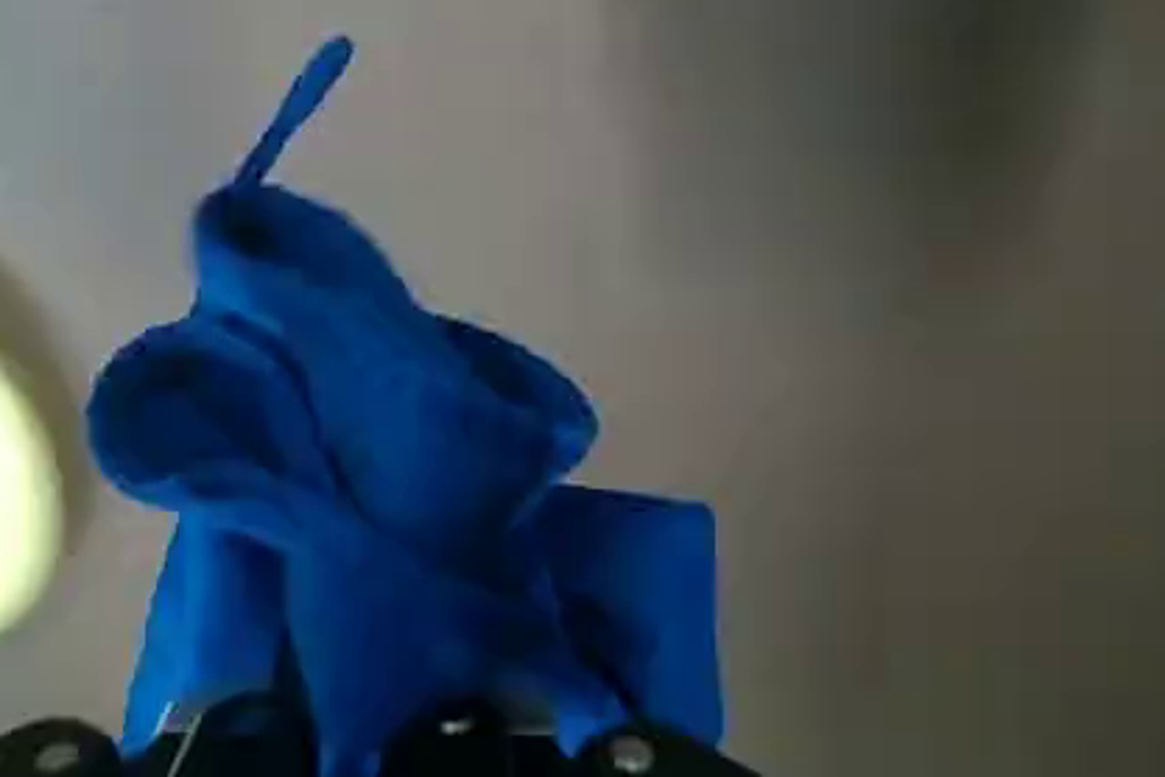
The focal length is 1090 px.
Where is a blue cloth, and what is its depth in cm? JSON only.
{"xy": [358, 454], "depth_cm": 13.1}
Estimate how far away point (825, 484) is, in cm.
35.8
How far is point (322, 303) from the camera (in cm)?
13.6
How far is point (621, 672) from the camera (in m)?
0.149
